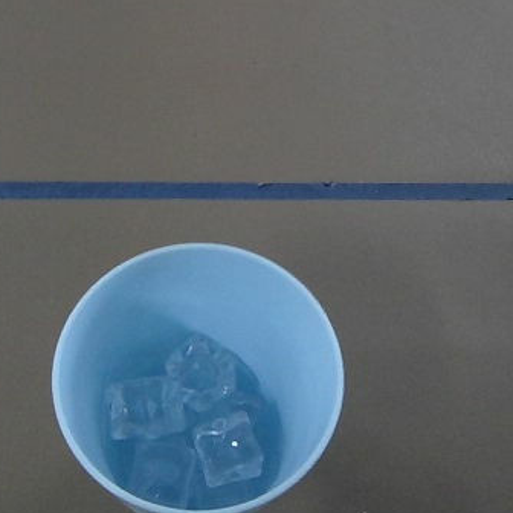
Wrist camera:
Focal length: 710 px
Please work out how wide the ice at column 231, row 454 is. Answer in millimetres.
19 millimetres
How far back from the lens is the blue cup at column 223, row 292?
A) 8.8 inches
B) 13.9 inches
A
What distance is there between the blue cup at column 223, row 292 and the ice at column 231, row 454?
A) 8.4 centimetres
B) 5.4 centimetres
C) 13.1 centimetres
B
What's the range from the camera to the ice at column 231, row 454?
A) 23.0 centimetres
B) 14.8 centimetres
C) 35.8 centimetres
A
